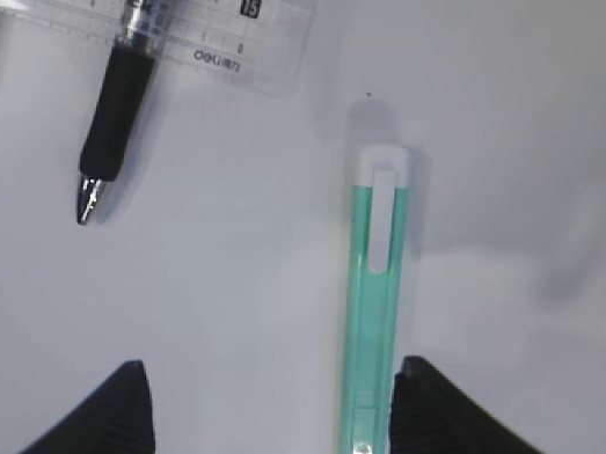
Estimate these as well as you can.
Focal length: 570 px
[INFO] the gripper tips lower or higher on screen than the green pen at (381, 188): lower
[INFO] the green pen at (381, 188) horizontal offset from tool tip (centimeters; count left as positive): -3.3
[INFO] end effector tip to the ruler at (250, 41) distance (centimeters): 9.4
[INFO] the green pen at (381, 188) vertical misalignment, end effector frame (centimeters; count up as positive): 2.4
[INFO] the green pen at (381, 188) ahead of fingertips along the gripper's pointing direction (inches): 2.1
